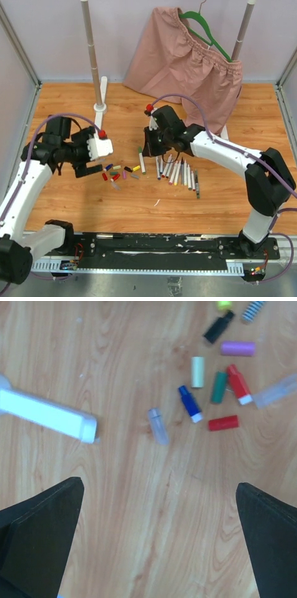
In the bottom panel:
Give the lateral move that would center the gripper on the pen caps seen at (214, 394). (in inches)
2.1 right
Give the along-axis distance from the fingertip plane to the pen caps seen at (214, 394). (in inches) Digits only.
5.4
